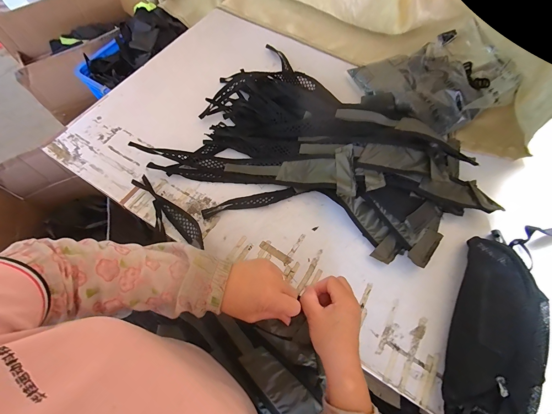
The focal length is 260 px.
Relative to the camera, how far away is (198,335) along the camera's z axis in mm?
436

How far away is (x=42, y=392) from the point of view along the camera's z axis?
0.182 meters

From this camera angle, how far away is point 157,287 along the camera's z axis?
30.9 centimetres

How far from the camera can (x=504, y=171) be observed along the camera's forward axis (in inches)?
22.19

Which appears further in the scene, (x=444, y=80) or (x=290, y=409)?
(x=444, y=80)

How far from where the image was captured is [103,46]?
962mm

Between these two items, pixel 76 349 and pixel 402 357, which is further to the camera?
pixel 402 357

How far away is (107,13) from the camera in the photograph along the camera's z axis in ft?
4.048

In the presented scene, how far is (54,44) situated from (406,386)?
1792 mm

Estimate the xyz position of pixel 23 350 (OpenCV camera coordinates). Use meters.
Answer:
(-0.187, 0.106, 0.192)

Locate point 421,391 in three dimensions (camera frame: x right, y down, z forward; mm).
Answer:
(227, 288, 405)

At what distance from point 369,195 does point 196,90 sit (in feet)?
1.631

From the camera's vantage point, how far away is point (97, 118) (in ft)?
2.085

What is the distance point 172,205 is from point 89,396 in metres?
0.370

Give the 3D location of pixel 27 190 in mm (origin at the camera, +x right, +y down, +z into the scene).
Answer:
(-945, -61, 985)

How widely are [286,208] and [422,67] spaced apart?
19.38 inches

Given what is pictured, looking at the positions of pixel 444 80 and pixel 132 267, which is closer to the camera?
pixel 132 267

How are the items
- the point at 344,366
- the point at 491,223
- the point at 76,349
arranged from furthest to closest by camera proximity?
1. the point at 491,223
2. the point at 344,366
3. the point at 76,349

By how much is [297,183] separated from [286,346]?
0.989ft

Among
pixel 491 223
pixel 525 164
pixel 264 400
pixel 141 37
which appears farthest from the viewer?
pixel 141 37

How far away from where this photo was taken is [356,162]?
0.488 metres

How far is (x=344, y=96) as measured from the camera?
67.8cm

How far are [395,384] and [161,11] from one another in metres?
1.399
